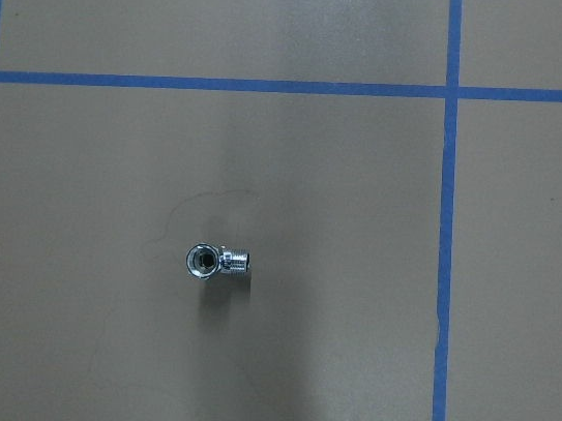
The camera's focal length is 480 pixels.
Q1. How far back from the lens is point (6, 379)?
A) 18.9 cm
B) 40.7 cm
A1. B

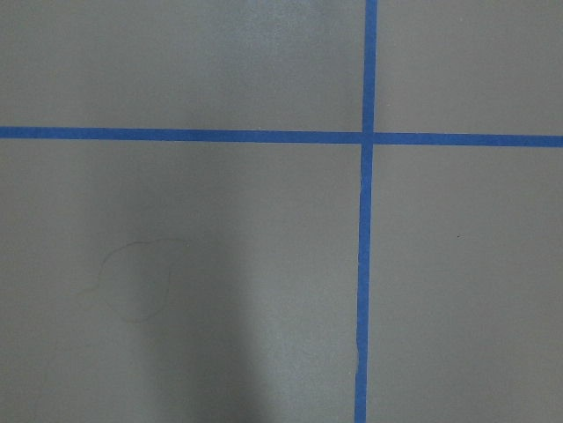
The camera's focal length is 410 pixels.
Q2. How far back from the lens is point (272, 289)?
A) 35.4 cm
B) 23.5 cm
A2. A

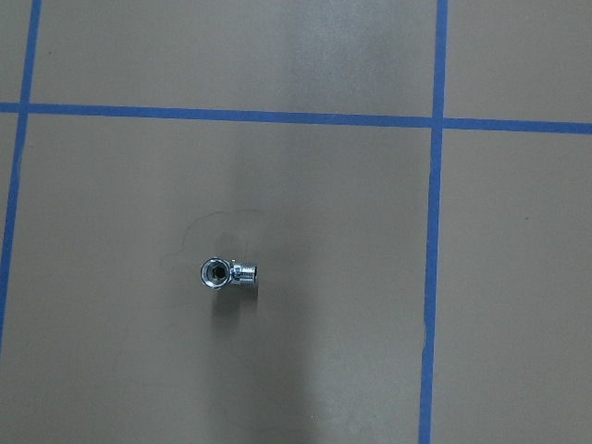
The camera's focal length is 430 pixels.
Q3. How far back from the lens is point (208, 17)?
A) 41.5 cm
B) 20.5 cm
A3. A

